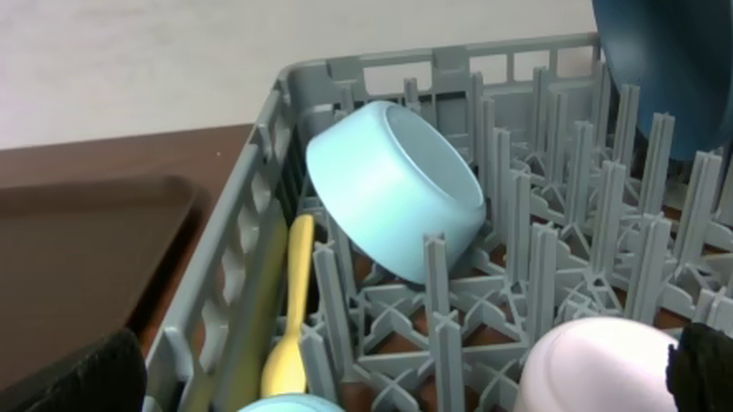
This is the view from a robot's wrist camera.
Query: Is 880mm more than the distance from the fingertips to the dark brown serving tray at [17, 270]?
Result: yes
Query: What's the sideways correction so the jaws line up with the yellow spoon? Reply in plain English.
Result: From here, 61mm to the left.
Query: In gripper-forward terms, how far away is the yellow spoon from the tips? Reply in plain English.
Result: 140mm in the pointing direction.
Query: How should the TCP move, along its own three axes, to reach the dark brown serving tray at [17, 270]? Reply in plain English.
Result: The gripper should go 298mm to the left, 166mm down and 273mm forward.
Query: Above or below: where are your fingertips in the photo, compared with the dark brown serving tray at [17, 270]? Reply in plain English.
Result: In the photo, the fingertips are below the dark brown serving tray at [17, 270].
